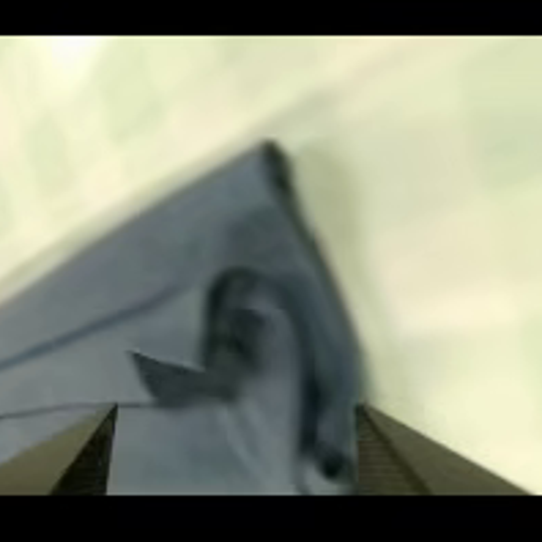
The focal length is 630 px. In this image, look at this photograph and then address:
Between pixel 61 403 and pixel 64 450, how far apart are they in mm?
261

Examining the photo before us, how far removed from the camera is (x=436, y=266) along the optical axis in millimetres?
205

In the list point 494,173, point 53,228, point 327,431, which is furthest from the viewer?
point 53,228

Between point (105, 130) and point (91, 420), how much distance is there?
0.163 m

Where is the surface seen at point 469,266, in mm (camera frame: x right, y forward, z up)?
(61, 198, 1)

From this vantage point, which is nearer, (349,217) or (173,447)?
(349,217)

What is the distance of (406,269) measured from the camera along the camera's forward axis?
212 millimetres

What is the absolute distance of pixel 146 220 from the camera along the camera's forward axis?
28.5 centimetres

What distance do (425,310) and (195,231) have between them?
10.3 cm

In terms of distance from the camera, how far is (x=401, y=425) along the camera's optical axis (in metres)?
0.178

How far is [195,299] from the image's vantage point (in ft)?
0.906

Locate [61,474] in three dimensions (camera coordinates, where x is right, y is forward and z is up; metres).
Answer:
(-0.048, 0.141, -0.047)

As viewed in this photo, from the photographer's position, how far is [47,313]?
0.370 meters

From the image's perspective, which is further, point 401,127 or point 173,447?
point 173,447

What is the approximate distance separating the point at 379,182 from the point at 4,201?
0.843ft

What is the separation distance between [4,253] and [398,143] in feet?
0.939

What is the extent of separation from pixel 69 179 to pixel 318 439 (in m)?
0.183

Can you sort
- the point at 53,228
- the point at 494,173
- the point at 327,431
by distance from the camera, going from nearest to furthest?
the point at 494,173 → the point at 327,431 → the point at 53,228

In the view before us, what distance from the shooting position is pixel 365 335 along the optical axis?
0.231 metres

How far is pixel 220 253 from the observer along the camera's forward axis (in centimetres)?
25.9

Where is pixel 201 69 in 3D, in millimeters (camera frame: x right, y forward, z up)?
(-27, 245, 78)

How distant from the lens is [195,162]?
261 mm
